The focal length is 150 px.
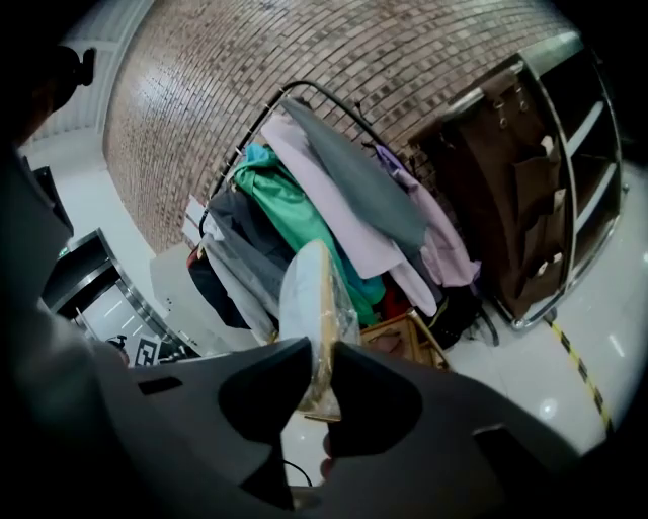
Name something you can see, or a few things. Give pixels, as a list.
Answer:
- slipper (309,294)

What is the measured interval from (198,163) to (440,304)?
5.668ft

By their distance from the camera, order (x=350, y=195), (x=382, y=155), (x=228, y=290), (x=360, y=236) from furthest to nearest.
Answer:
(x=228, y=290)
(x=382, y=155)
(x=360, y=236)
(x=350, y=195)

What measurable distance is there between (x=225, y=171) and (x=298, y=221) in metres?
0.552

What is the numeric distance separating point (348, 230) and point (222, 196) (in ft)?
1.506

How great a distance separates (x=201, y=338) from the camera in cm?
96.3

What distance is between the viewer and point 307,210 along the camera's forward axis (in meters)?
0.406

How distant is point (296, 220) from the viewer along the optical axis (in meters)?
0.407

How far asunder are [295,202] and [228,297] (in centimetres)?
60.0

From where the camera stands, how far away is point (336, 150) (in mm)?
295

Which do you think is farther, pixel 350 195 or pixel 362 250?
pixel 362 250

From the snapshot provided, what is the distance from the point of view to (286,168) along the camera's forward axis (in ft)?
1.407

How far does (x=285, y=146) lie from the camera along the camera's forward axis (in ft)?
1.061

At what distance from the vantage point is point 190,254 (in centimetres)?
65.3

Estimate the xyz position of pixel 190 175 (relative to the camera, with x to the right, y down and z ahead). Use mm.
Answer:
(-1024, -614, 869)

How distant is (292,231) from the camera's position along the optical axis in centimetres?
42.1

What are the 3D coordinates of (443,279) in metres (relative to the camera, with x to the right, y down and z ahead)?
(0.447, 0.088, 0.481)

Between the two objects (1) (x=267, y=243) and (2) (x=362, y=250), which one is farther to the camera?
(1) (x=267, y=243)
